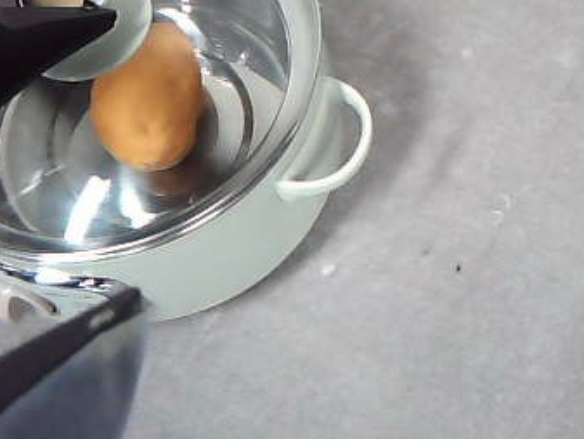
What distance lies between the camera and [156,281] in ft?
1.443

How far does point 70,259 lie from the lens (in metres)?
0.405

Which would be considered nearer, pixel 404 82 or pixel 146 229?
pixel 146 229

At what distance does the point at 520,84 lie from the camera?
55.6 cm

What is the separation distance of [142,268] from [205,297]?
7.0cm

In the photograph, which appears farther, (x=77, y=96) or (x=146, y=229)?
(x=77, y=96)

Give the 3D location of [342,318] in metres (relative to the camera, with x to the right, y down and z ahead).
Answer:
(0.033, 0.064, 0.512)

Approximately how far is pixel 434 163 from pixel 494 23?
0.129 m

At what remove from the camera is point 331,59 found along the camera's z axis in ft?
1.916

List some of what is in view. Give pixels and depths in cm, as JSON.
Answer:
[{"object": "potato", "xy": [146, 98], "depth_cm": 46.0}]

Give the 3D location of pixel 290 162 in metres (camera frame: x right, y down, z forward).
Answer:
(-0.001, -0.031, 0.420)

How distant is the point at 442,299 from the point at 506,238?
61 millimetres

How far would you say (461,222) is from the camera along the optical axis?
52.4cm

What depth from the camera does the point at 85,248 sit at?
40.8 cm

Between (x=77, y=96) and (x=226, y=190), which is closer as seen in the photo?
(x=226, y=190)

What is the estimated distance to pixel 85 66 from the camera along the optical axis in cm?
40.6

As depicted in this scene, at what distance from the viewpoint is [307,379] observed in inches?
19.74

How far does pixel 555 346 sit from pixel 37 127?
36.8cm
